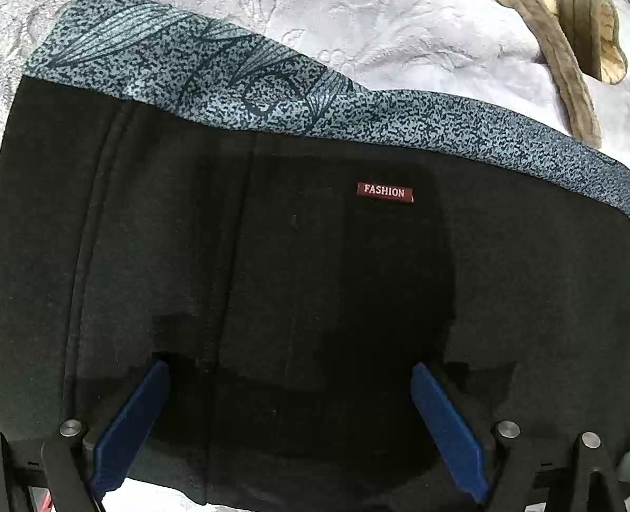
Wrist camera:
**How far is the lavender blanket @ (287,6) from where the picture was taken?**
5 in

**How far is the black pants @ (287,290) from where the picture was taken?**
5 in

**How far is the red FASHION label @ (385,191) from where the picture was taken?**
5 in

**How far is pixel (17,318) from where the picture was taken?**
4 in

